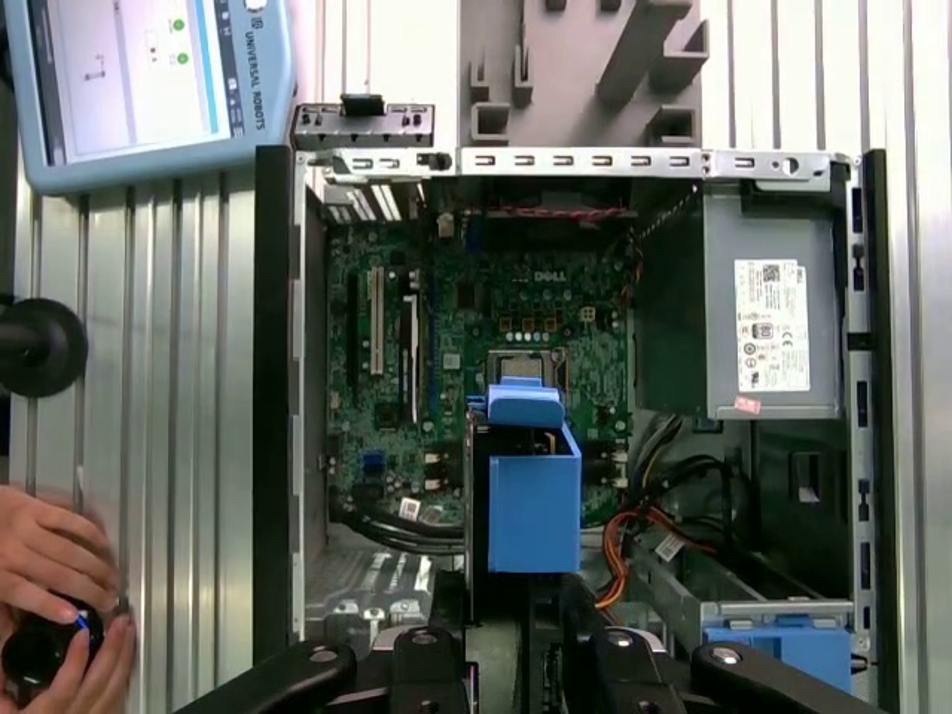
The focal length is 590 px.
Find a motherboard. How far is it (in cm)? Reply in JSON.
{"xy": [444, 311], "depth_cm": 48.0}
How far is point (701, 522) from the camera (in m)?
0.475
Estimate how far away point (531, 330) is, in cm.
47.6
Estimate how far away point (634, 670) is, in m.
0.097
